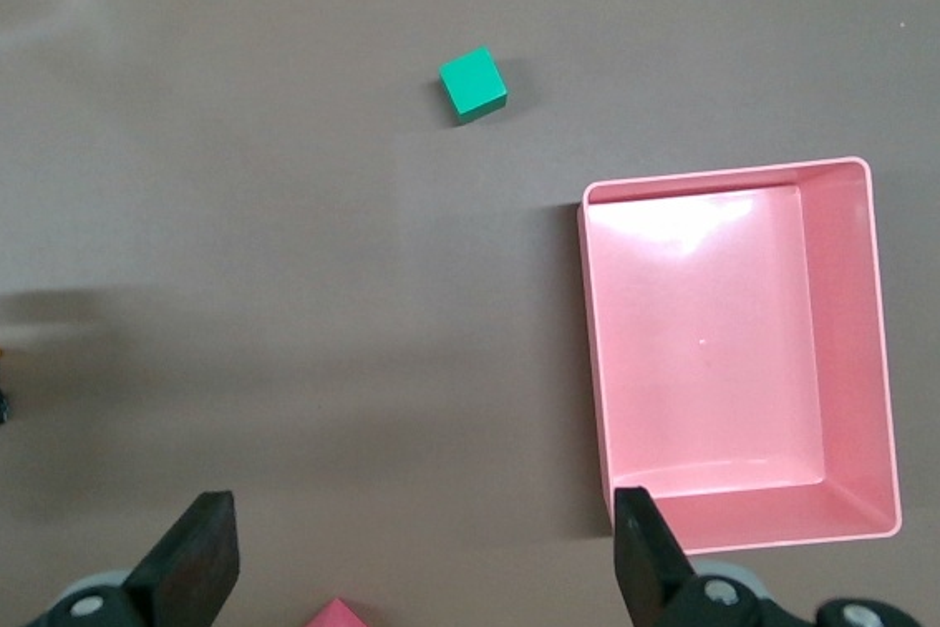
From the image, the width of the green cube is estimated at 5 centimeters.
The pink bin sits 64 centimeters from the camera.
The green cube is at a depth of 59 centimeters.
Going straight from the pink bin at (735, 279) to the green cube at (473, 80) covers 32 centimeters.
